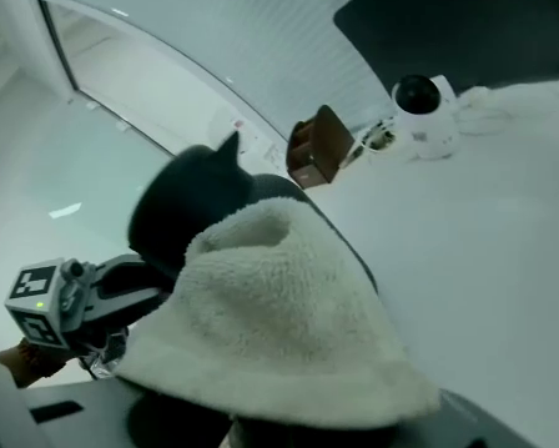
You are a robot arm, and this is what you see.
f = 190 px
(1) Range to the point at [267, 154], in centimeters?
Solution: 175.9 cm
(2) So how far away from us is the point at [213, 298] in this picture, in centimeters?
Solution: 7.0 cm
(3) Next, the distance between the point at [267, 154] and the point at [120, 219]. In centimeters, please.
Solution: 133.9 cm
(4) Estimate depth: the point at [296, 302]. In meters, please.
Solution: 0.067 m
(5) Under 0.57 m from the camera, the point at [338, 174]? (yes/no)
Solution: yes
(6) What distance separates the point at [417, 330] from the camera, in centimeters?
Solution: 13.2 cm
